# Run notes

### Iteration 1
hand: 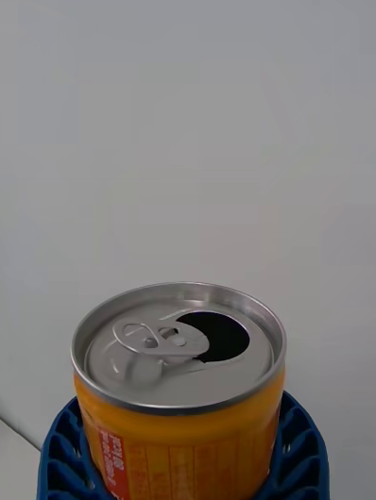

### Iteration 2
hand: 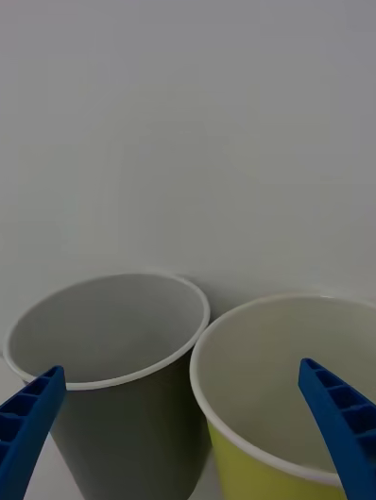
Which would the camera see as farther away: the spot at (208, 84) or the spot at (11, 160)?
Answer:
the spot at (11, 160)
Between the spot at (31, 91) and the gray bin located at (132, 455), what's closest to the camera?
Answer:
the gray bin located at (132, 455)
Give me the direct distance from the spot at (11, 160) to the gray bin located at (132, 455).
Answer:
16.2 in
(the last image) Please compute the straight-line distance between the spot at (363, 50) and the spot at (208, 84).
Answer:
5.2 in
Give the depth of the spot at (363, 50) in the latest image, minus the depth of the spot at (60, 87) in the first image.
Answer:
1.6 in
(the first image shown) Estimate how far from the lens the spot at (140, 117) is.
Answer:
8.9 in
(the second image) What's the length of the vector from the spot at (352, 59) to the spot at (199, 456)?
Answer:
16.9 in
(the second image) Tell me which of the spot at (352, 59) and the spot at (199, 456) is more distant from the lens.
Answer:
the spot at (199, 456)
